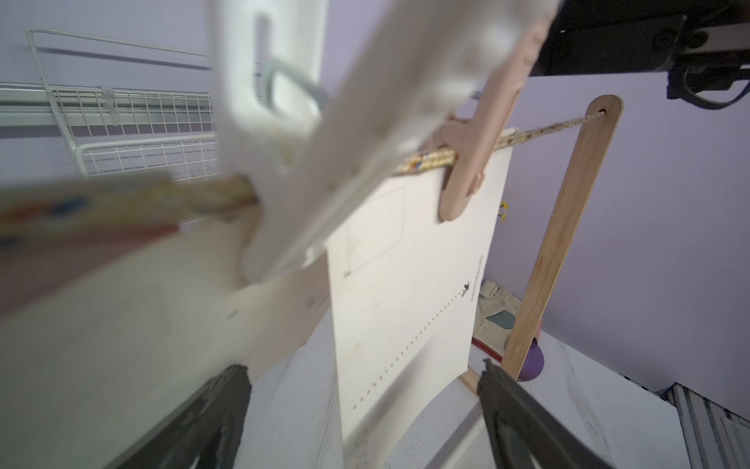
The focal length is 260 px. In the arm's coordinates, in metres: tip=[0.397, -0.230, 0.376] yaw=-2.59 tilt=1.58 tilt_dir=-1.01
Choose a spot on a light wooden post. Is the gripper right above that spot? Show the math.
Light wooden post: at (597, 131)
Going straight down, the gripper lands at: (369, 379)
Offset right in the picture ≈ 0.224 m
Offset up in the picture ≈ 0.219 m
Picture right, in the arm's axes = (cos(yaw), sin(yaw)) = (cos(-2.59), sin(-2.59)) = (-0.852, -0.524)
Picture up, in the arm's axes = (-sin(yaw), cos(yaw)) = (0.524, -0.852)
Move = offset right × picture right + offset up × picture up = 0.224 × (-0.852, -0.524) + 0.219 × (0.524, -0.852) = (-0.076, -0.304) m
Target = tip + move = (0.397, -0.230) + (-0.076, -0.304) = (0.321, -0.534) m
Distance to move = √((-0.076)² + (-0.304)²) = 0.313 m
Lined up (within 0.02 m)? 0.313 ≥ 0.02, so no
